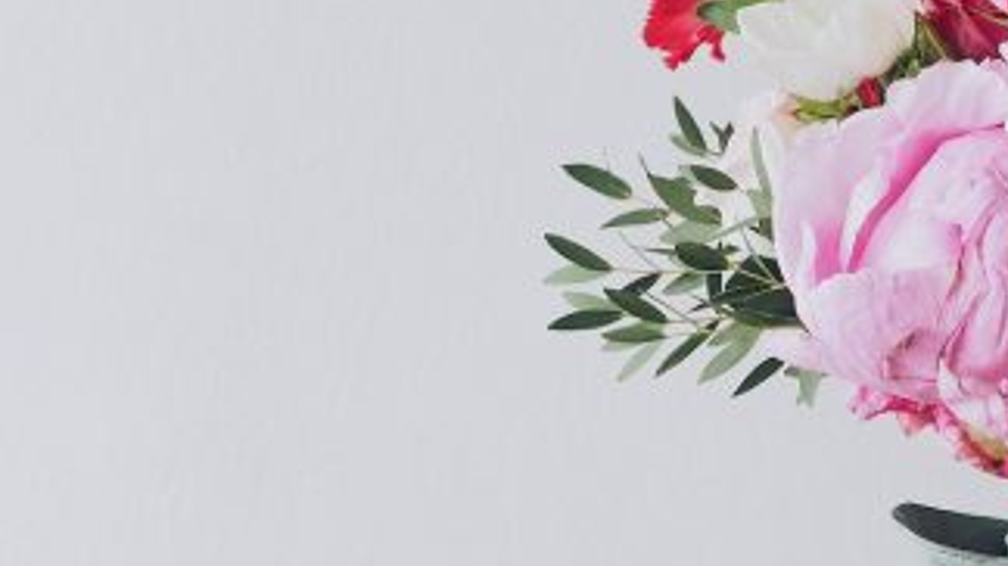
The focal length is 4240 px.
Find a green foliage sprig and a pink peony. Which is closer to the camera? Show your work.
Green foliage sprig: at (682, 265), depth ≈ 142.0 cm
Pink peony: at (950, 275), depth ≈ 127.8 cm
Comparison: 127.8 < 142.0
Answer: pink peony
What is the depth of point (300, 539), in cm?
180.8
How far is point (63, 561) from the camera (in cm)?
181.3
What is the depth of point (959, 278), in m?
1.278
